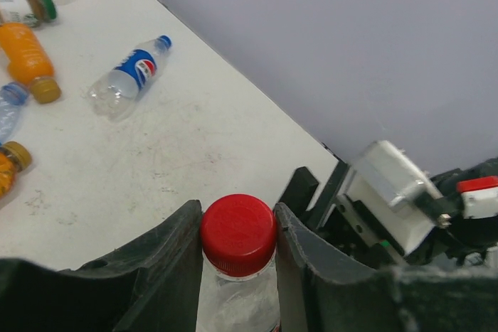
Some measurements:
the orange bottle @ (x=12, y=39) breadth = 0.061 m
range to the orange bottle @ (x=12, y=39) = 0.454 m
